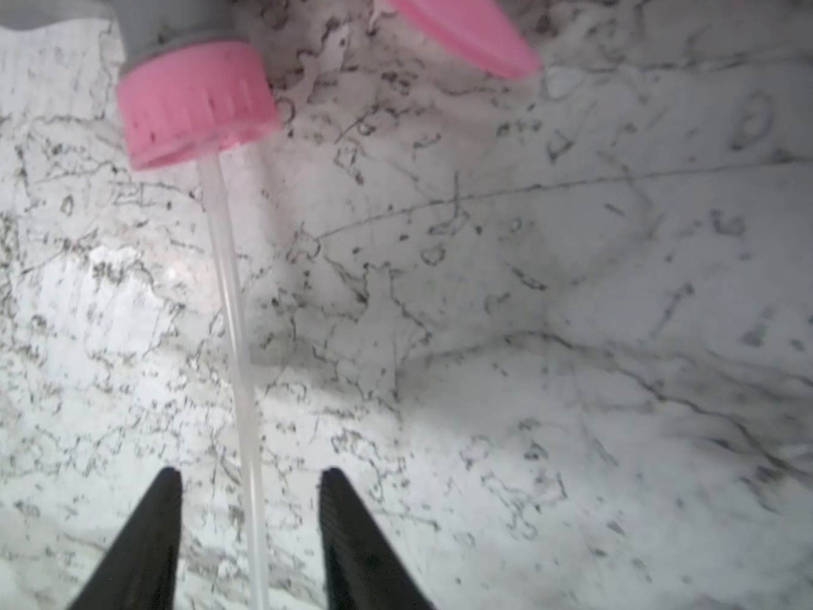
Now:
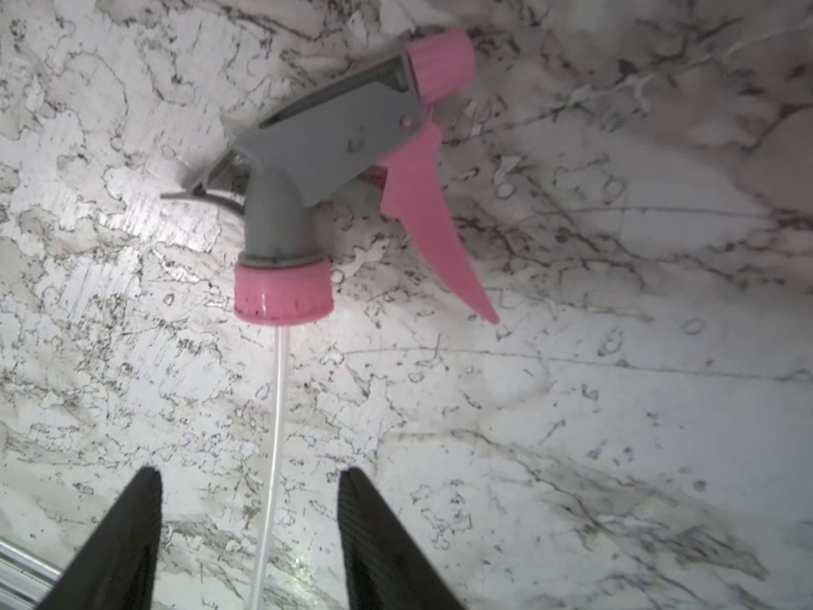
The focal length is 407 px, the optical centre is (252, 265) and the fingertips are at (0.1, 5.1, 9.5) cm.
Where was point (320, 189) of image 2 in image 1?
out of view
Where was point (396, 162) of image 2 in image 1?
out of view
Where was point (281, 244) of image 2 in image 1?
[168, 14]
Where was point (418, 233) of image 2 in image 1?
out of view
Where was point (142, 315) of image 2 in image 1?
[40, 237]
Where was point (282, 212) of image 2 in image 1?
out of view
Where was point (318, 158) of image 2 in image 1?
out of view
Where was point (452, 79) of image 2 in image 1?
out of view
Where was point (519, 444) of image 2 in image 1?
[619, 341]
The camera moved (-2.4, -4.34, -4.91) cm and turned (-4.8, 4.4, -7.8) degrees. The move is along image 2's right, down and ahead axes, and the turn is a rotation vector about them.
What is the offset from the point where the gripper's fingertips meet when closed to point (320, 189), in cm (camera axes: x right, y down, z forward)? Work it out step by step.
Match in image 1: out of view, so can't triangulate
Estimated depth ≈ 11.3 cm
Right of the camera = (x - centre x) × depth / focal length = (320 - 252) × 11.3 / 407 = 1.9 cm
Down from the camera = (y - centre y) × depth / focal length = (189 - 265) × 11.3 / 407 = -2.1 cm
From the fingertips = (right, down, depth) - fingertips = (1.9, -2.1, 11.3) - (0.1, 5.1, 9.5) = (1.8, -7.2, 1.8) cm
Would closing now pinch that exact spot? no
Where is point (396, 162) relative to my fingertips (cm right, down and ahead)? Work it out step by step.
Match in image 1: out of view, so can't triangulate
Estimated depth ≈ 10.8 cm
Right of the camera = (x - centre x) × depth / focal length = (396 - 252) × 10.8 / 407 = 3.8 cm
Down from the camera = (y - centre y) × depth / focal length = (162 - 265) × 10.8 / 407 = -2.7 cm
From the fingertips = (right, down, depth) - fingertips = (3.8, -2.7, 10.8) - (0.1, 5.1, 9.5) = (3.7, -7.8, 1.3) cm
Would closing now pinch that exact spot? no
